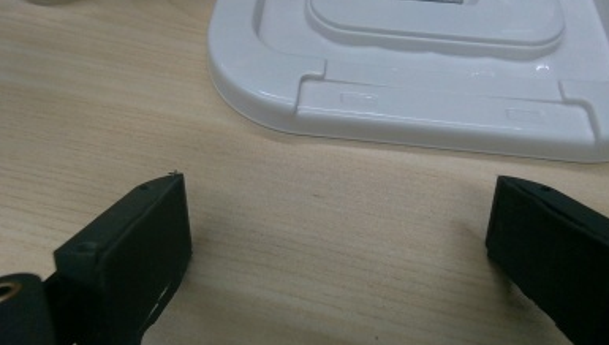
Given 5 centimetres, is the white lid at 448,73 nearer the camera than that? No.
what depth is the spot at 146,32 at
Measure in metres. Estimated at 0.142 metres.
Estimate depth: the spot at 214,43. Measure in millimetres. Roughly 120 millimetres.
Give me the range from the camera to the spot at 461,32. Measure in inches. The camera is 4.9 inches from the spot at 461,32.
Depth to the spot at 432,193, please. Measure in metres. Around 0.108 metres.
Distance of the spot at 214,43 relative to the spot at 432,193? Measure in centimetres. approx 9.0 centimetres
